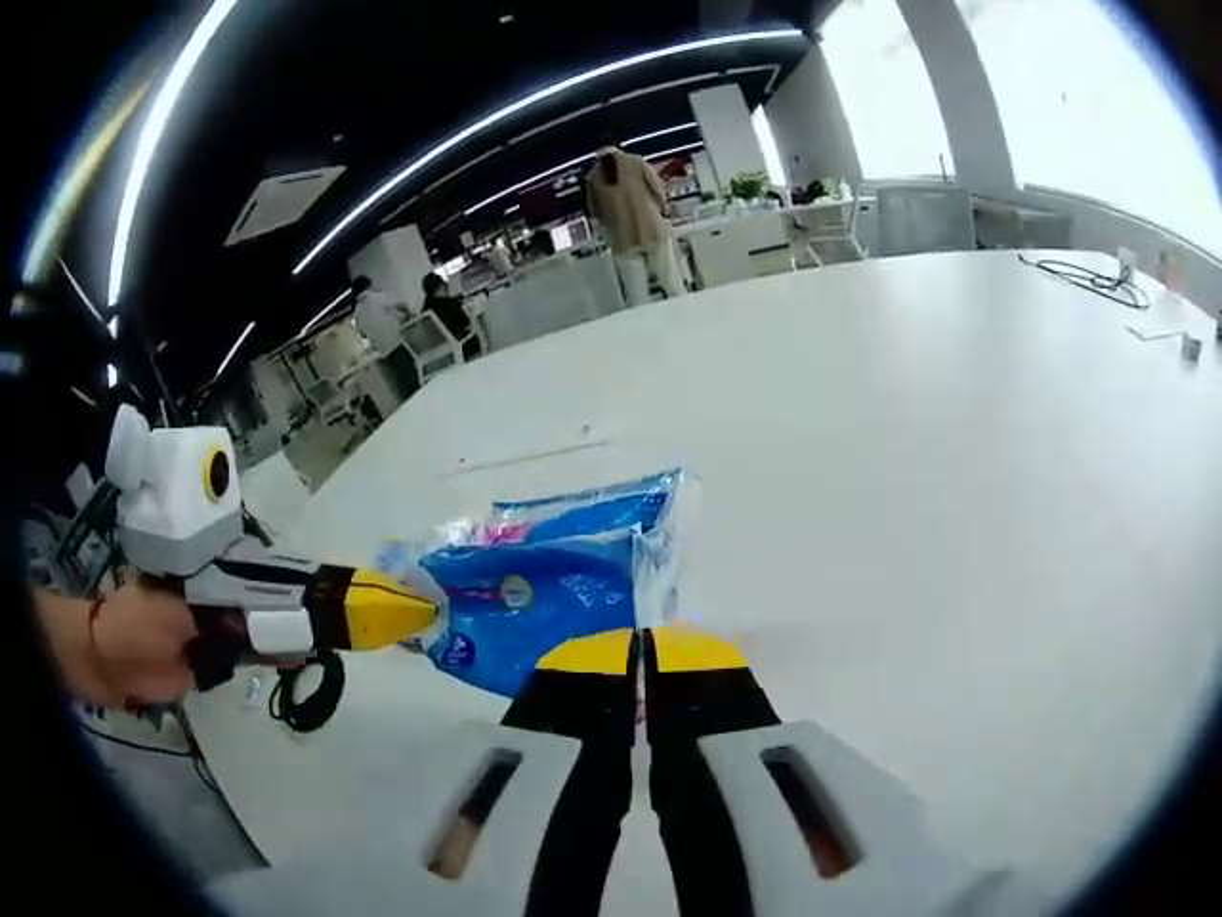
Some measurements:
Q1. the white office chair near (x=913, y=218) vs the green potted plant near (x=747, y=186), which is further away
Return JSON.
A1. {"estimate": "green potted plant"}

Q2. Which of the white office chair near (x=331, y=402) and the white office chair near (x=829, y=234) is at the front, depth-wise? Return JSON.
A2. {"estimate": "white office chair near (x=829, y=234)"}

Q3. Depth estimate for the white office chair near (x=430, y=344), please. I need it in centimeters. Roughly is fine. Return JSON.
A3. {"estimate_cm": 274}

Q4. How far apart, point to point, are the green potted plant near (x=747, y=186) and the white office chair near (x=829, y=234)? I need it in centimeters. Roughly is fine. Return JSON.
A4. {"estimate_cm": 85}

